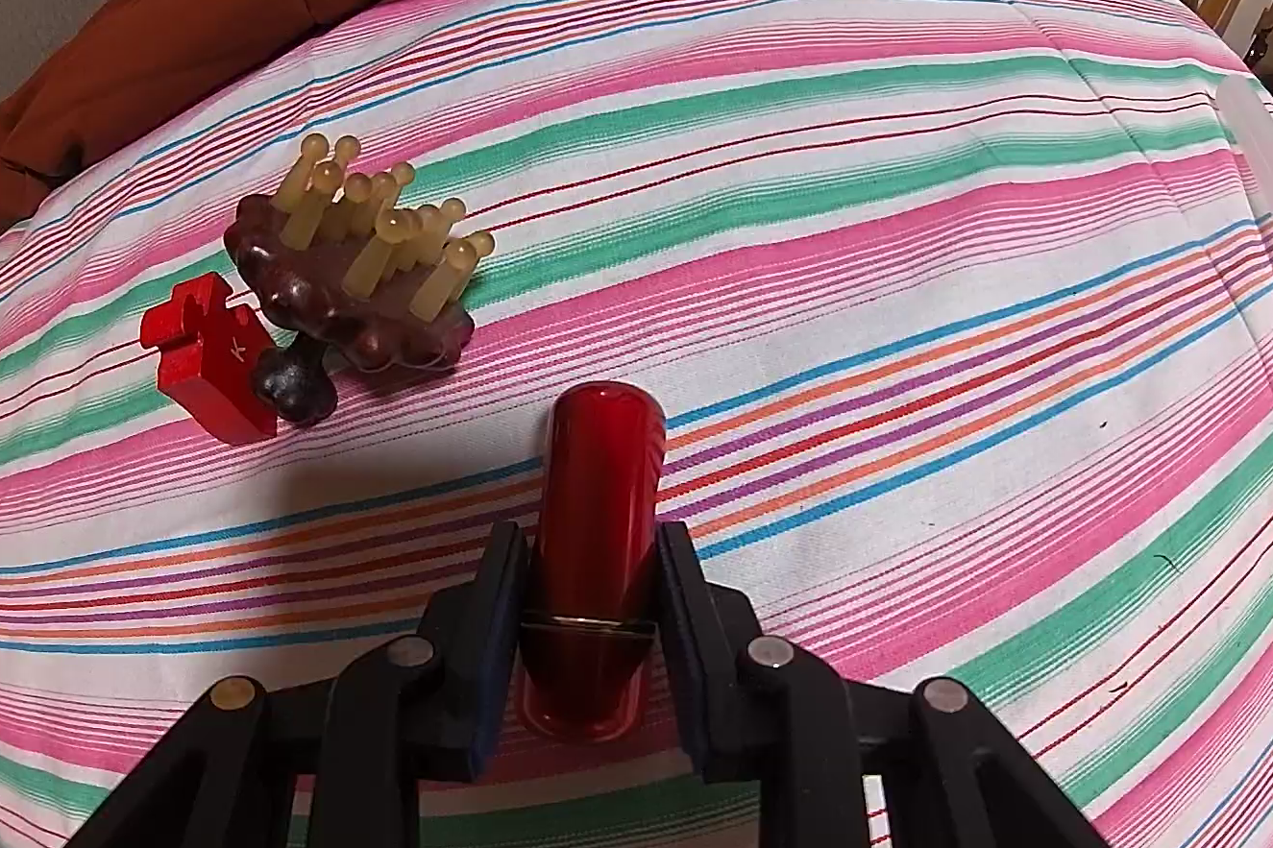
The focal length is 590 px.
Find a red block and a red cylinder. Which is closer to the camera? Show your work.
Red block: pixel (208, 342), depth ≈ 12.2 cm
Red cylinder: pixel (587, 633), depth ≈ 9.9 cm
Depths: 9.9 < 12.2
Closer: red cylinder
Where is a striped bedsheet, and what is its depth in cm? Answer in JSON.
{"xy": [832, 160], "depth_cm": 16.0}
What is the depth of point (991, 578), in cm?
10.9
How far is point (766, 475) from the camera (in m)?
0.128
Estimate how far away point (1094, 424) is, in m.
0.116
